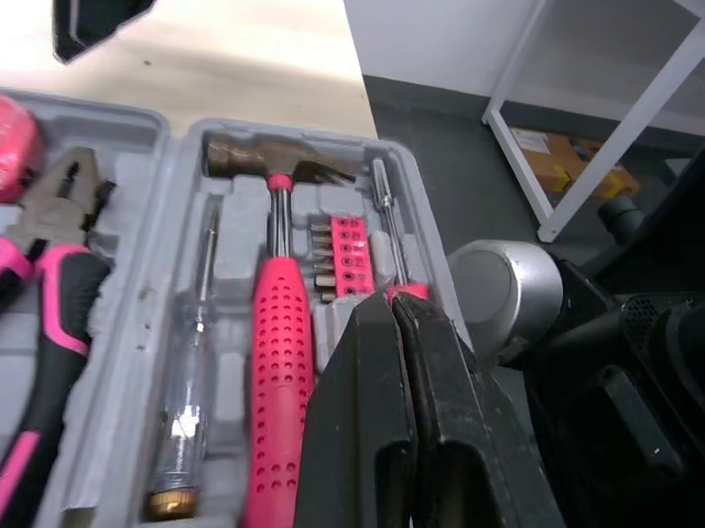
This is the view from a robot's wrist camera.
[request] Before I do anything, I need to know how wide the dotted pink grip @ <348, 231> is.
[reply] approximately 1.6 centimeters
